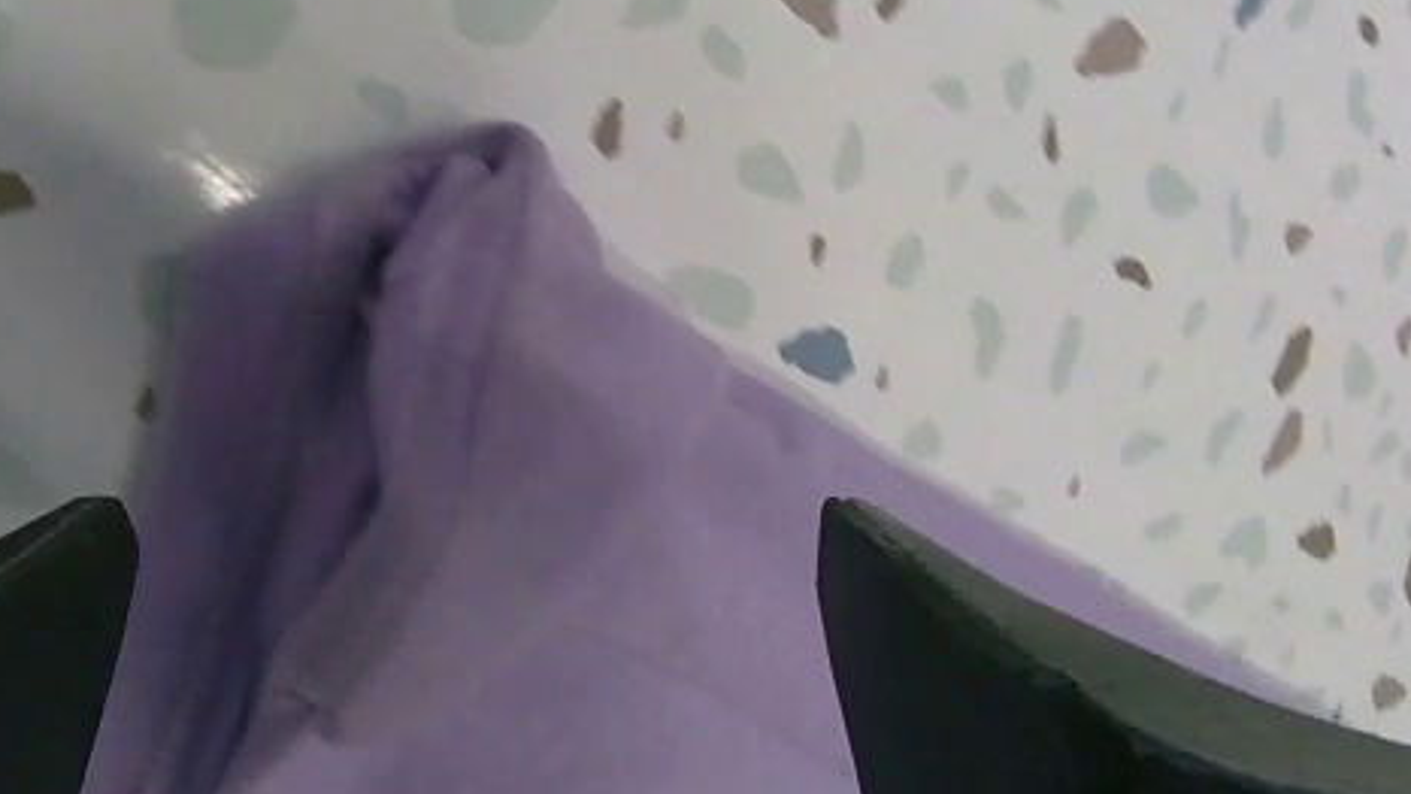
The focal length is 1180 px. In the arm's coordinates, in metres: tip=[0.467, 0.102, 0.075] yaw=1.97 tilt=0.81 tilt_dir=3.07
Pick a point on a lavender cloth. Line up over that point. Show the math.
Lavender cloth: pixel (470, 756)
Going straight down, the gripper lands at: (348, 435)
Error right in the image ≈ 0.025 m
Error up in the image ≈ -0.066 m
Image right, in the arm's axes = (cos(yaw), sin(yaw)) = (cos(1.97), sin(1.97)) = (-0.389, 0.921)
Image up, in the arm's axes = (-sin(yaw), cos(yaw)) = (-0.921, -0.389)
Move = error right × image right + error up × image up = 0.025 × (-0.389, 0.921) + (-0.066) × (-0.921, -0.389) = (0.051, 0.049) m
Goal = tip + move = (0.467, 0.102) + (0.051, 0.049) = (0.518, 0.151) m
Length of the move = √(0.051² + 0.049²) = 0.071 m
Lined up to begin with (within 0.02 m)? 0.071 ≥ 0.02, so no
